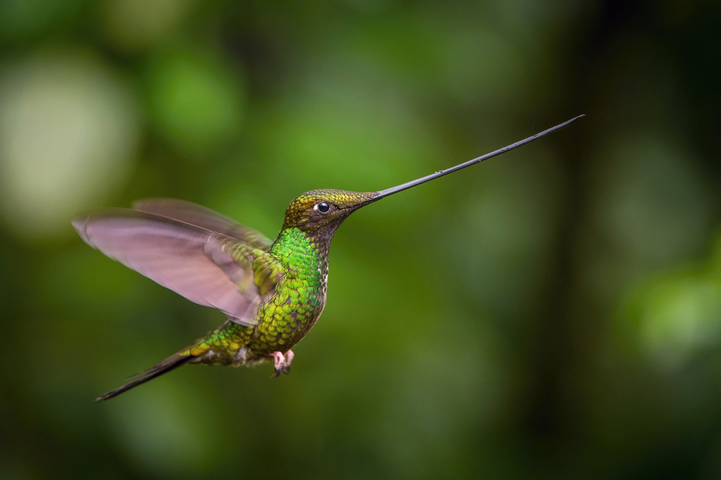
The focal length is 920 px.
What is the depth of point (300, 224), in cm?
37.1
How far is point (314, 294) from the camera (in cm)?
36.1
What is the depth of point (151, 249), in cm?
33.3
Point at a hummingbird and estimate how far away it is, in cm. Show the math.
Pixel: (238, 266)
Endpoints: (90, 245), (580, 115)
Size in pixels = sqrt((580 - 90)^2 + (245 - 115)^2) = 507 px
True size ≈ 20.0 cm
Depth = focal length * true size / size in pixels = 920 * 20.0 / 507 = 36.3 cm
